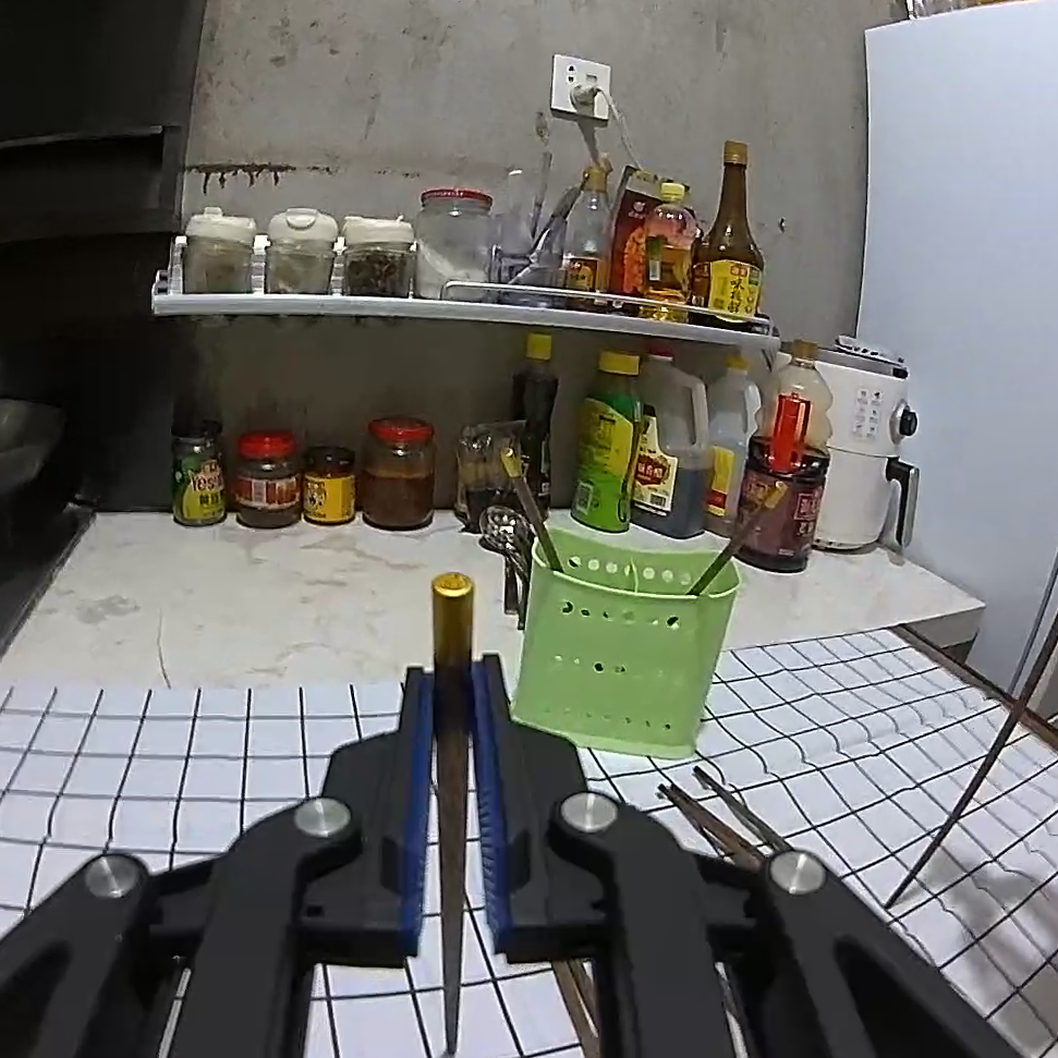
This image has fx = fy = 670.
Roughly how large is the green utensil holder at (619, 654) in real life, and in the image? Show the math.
Real size ≈ 14.9 cm
Edges: (609, 748), (639, 550)
Size in the image = √((639 − 609)² + (748 − 550)²) = 200 px
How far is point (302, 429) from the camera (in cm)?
87.0
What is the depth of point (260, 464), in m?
0.81
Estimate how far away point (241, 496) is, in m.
0.82
